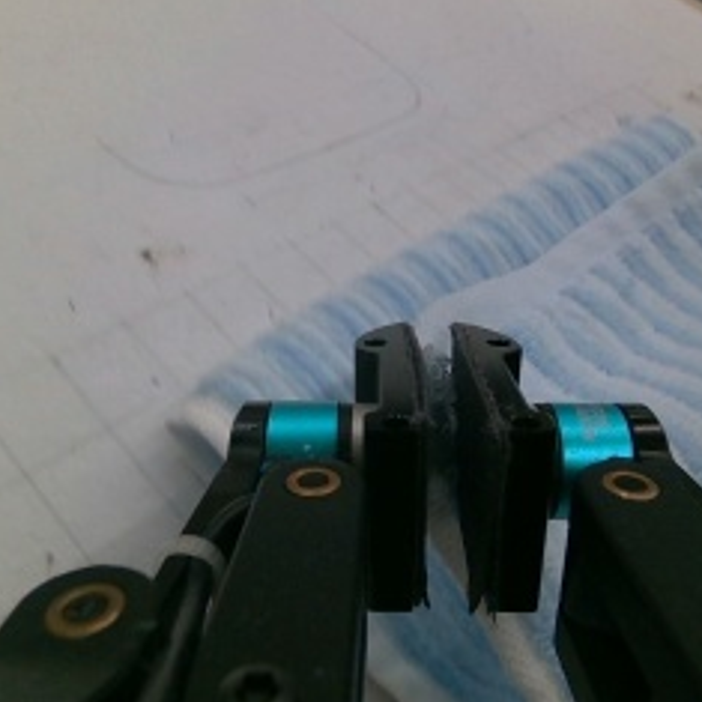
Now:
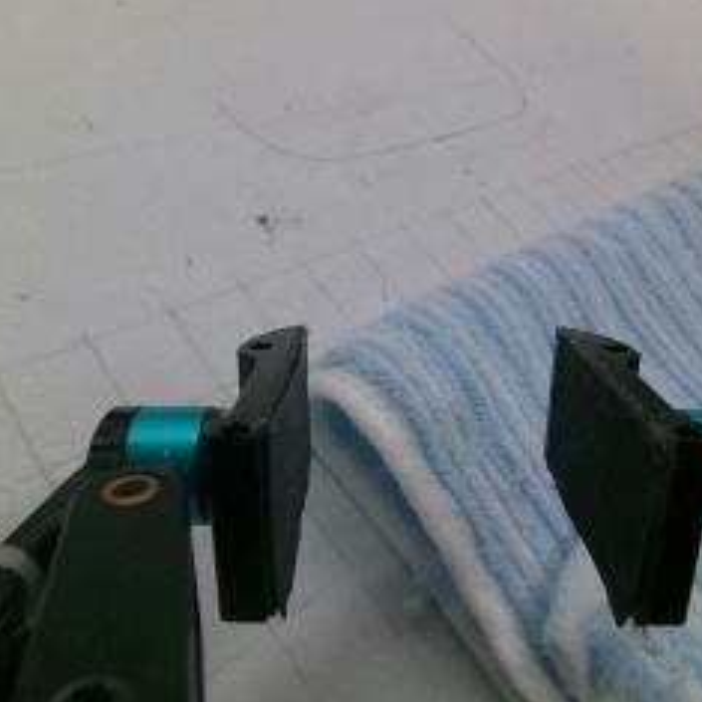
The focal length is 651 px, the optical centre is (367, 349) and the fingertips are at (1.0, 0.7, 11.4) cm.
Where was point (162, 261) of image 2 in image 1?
[44, 309]
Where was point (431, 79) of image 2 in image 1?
[321, 86]
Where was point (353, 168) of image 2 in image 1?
[240, 190]
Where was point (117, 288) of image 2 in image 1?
out of view
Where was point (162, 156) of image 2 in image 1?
[42, 202]
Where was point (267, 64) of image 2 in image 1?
[150, 93]
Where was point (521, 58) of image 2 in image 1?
[414, 52]
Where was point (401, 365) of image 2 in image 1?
[263, 387]
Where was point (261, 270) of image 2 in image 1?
[145, 305]
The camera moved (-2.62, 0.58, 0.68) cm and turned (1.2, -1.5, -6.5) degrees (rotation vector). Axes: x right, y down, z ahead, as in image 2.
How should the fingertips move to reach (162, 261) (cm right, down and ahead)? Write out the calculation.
In image 1: (44, 309)
Lens distortion: small
With the camera's turn undone = (44, 309) rotated by (-1.2, 1.5, 6.5) degrees = (71, 288)
Shift in x = 71 - 162 = -91 px
Pixels from centre = 71 - 367 = -296 px
Depth = (focal length × move right - pixels from centre × move ahead) / shift = (651 × (-2.62) - (-296) × 0.68) / (-91) = (-1705.62 - (-201.28)) / (-91) = -1504.34 / (-91) = 16.5 cm
Right of the camera = (x - centre x) × depth / focal length = (162 - 367) × 16.5 / 651 = -5.2 cm
Down from the camera = (y - centre y) × depth / focal length = (261 - 349) × 16.5 / 651 = -2.2 cm
From the fingertips = (right, down, depth) - fingertips = (-5.2, -2.2, 16.5) - (1.0, 0.7, 11.4) = (-6.2, -2.9, 5.1) cm
Would closing now pinch that exact spot? no
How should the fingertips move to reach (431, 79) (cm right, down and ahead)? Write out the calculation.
In image 1: (321, 86)
Lens distortion: small
With the camera's turn undone = (321, 86) rotated by (-1.2, 1.5, 6.5) degrees = (367, 99)
Shift in x = 367 - 431 = -64 px
Pixels from centre = 367 - 367 = 0 px
Depth = (focal length × move right - pixels from centre × move ahead) / shift = (651 × (-2.62) - 0 × 0.68) / (-64) = (-1705.62 - 0) / (-64) = -1705.62 / (-64) = 26.7 cm
Right of the camera = (x - centre x) × depth / focal length = (431 - 367) × 26.7 / 651 = 2.6 cm
Down from the camera = (y - centre y) × depth / focal length = (79 - 349) × 26.7 / 651 = -11.1 cm
From the fingertips = (right, down, depth) - fingertips = (2.6, -11.1, 26.7) - (1.0, 0.7, 11.4) = (1.6, -11.8, 15.3) cm
Would closing now pinch that exact spot? no
